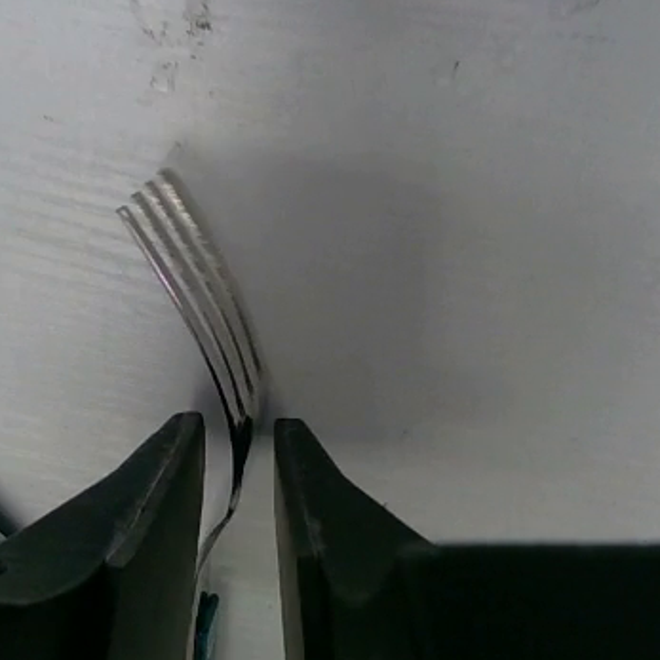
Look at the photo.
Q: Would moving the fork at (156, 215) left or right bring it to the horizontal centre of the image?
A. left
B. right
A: B. right
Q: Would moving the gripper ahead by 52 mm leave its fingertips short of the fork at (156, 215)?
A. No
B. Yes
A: A. No
